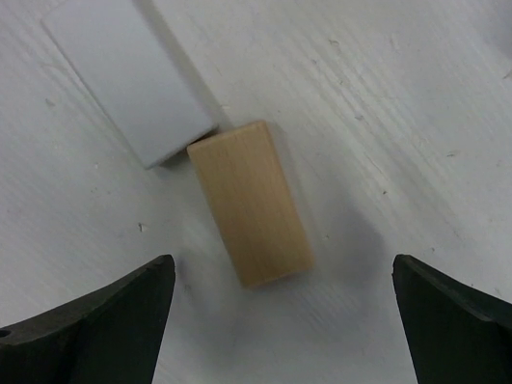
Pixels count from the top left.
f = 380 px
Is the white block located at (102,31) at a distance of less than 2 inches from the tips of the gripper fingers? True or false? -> False
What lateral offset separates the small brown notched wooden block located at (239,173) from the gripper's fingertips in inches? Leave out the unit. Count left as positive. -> +0.6
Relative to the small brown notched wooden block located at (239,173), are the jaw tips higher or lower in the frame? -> Lower
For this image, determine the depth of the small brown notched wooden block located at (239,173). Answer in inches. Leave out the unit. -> 5.3
